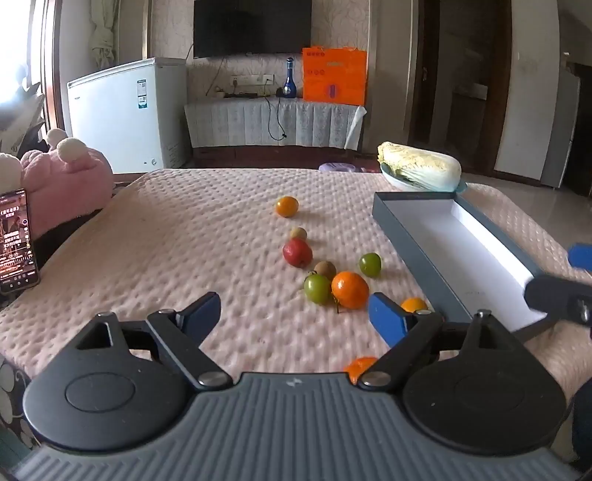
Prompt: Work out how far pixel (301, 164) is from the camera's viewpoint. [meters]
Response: 1.866 m

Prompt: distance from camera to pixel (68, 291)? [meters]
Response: 0.261 m

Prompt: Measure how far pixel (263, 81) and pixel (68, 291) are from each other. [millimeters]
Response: 2096 mm

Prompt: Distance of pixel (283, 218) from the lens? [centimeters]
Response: 43.6 cm

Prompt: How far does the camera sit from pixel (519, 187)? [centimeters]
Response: 211.9 cm

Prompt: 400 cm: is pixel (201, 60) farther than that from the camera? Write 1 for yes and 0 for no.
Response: 0

